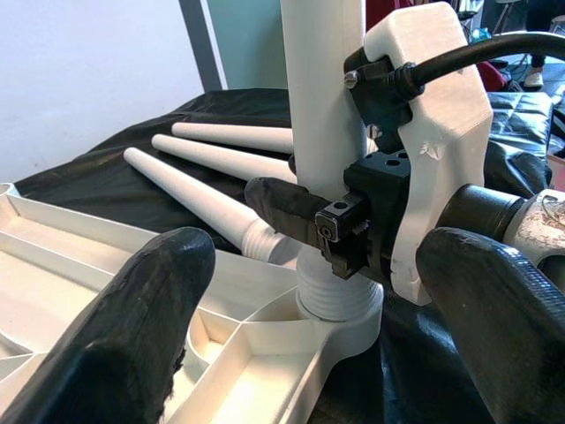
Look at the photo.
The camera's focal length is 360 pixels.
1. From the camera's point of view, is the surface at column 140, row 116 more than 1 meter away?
No.
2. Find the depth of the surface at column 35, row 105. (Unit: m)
0.605
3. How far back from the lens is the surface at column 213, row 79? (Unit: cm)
92.3
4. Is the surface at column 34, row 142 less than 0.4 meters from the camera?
No.
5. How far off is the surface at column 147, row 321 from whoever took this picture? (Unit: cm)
6.5
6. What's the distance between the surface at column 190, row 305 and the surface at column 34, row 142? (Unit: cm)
68.7
